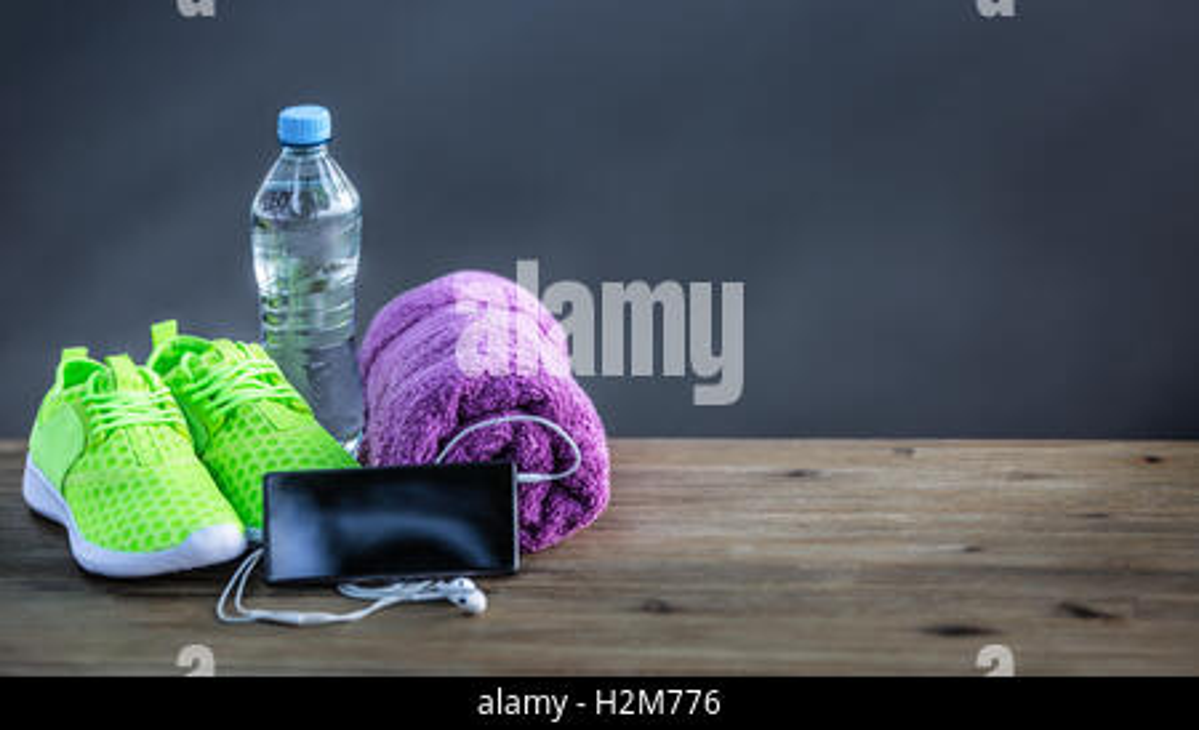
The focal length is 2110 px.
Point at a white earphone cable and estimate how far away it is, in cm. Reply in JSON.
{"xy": [400, 587], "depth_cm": 116.7}
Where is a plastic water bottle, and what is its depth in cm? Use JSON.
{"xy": [310, 270], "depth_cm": 142.0}
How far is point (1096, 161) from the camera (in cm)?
170.4
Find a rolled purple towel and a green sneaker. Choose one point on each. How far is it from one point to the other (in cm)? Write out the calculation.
Rolled purple towel: at (478, 382), depth ≈ 120.8 cm
Green sneaker: at (123, 472), depth ≈ 120.3 cm
Gap in the image plane ≈ 20.8 cm
Depth gap = 120.8 − 120.3 = 0.5 cm
Distance = √(gap in the image plane² + depth gap²) = √(20.8² + 0.5²) = 20.8 cm
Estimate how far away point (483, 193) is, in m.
1.722
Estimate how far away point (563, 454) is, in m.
1.224
